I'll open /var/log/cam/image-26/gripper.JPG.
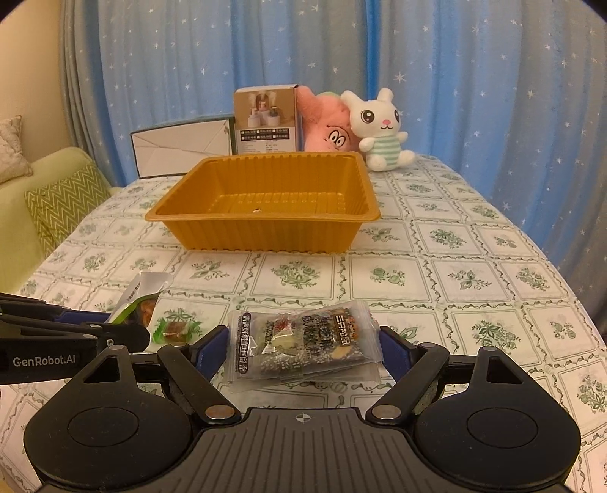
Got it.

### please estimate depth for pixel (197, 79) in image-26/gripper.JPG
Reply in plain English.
From the lens, pixel (197, 79) in image-26/gripper.JPG is about 80.4 centimetres away.

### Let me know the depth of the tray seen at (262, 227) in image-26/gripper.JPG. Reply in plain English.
The camera depth at the tray seen at (262, 227) in image-26/gripper.JPG is 30.8 centimetres.

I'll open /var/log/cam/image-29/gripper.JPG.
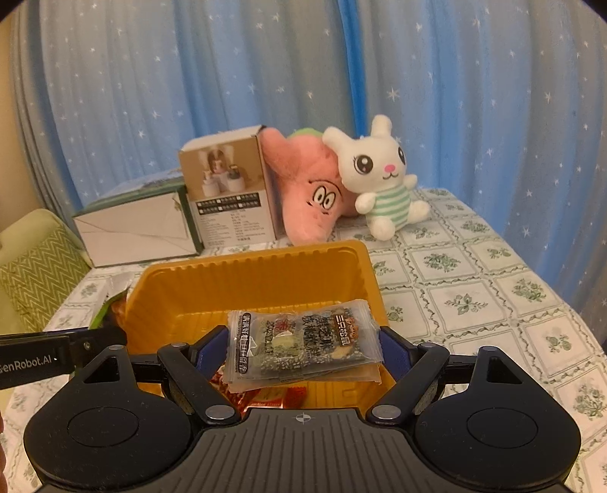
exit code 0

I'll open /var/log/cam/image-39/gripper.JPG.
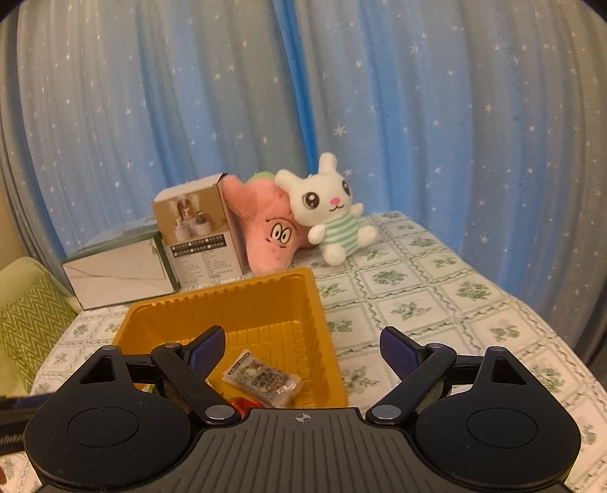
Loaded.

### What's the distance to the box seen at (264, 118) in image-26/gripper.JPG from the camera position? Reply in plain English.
From where the picture was taken, the box seen at (264, 118) in image-26/gripper.JPG is about 55.0 centimetres away.

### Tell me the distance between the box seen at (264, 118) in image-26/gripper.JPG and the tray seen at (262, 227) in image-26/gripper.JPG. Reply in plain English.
Between the box seen at (264, 118) in image-26/gripper.JPG and the tray seen at (262, 227) in image-26/gripper.JPG, the distance is 36.5 centimetres.

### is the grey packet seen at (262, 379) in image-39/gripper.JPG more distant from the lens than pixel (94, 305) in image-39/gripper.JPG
No

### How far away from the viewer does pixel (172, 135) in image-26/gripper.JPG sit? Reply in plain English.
Pixel (172, 135) in image-26/gripper.JPG lies at roughly 56.3 centimetres from the camera.

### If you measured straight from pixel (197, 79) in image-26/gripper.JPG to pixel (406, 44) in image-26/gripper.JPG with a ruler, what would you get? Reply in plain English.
As the crow flies, pixel (197, 79) in image-26/gripper.JPG to pixel (406, 44) in image-26/gripper.JPG is 69.8 centimetres.

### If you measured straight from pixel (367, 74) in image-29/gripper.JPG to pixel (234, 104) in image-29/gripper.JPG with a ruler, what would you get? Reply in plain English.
The actual distance between pixel (367, 74) in image-29/gripper.JPG and pixel (234, 104) in image-29/gripper.JPG is close to 34.5 centimetres.

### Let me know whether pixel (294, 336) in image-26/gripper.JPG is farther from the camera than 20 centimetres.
No

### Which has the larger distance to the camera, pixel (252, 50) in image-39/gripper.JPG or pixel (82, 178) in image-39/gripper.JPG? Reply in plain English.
Between pixel (252, 50) in image-39/gripper.JPG and pixel (82, 178) in image-39/gripper.JPG, the more distant from the lens is pixel (82, 178) in image-39/gripper.JPG.

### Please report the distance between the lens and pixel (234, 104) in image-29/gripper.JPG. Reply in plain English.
The camera is separated from pixel (234, 104) in image-29/gripper.JPG by 63.3 centimetres.

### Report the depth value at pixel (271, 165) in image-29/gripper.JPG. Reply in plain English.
Pixel (271, 165) in image-29/gripper.JPG has a depth from the camera of 43.0 centimetres.

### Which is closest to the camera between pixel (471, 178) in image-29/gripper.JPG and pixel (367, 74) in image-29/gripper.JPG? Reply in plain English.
From the camera's viewpoint, the closer of pixel (471, 178) in image-29/gripper.JPG and pixel (367, 74) in image-29/gripper.JPG is pixel (367, 74) in image-29/gripper.JPG.

